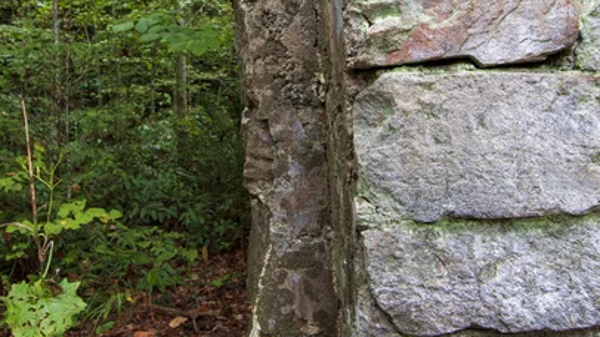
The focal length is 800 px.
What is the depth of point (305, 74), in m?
2.133
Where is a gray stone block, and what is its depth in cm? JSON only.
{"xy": [519, 147], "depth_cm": 153.6}
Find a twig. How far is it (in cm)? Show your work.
Pixel: (31, 185)
Opposite edges: (22, 96), (42, 266)
Apparent span = sqrt((42 - 22)^2 + (266 - 96)^2) = 171 px
Actual span: about 53.9 cm
Depth = focal length * actual span / apparent span = 800 * 53.9 / 171 = 252.2 cm
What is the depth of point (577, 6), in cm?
157.2
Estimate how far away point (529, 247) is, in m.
1.528
